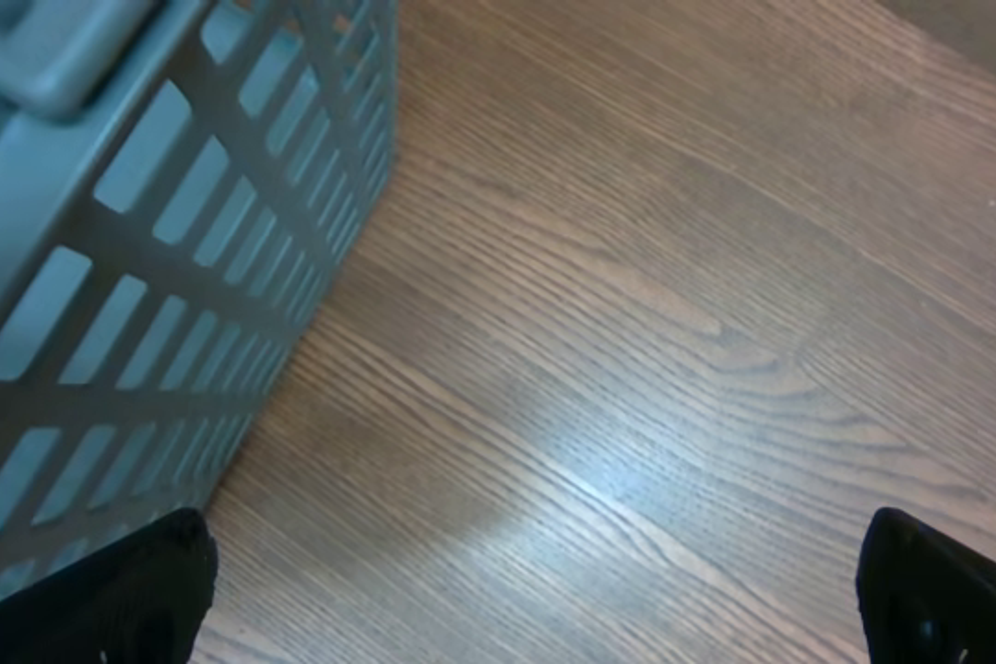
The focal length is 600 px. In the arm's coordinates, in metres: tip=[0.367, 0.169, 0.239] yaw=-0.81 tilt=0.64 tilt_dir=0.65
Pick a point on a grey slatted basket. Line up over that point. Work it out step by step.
Grey slatted basket: at (166, 259)
Spot straight below the gripper: (469, 471)
Offset right in the picture ≈ -0.073 m
Offset up in the picture ≈ 0.056 m
Picture right, in the arm's axes = (cos(yaw), sin(yaw)) = (cos(-0.81), sin(-0.81)) = (0.689, -0.724)
Picture up, in the arm's axes = (-sin(yaw), cos(yaw)) = (0.724, 0.689)
Move = offset right × picture right + offset up × picture up = -0.073 × (0.689, -0.724) + 0.056 × (0.724, 0.689) = (-0.010, 0.091) m
Target = tip + move = (0.367, 0.169) + (-0.010, 0.091) = (0.357, 0.260) m
Length of the move = √((-0.010)² + 0.091²) = 0.092 m
Lined up to begin with (within 0.02 m)? 0.092 ≥ 0.02, so no
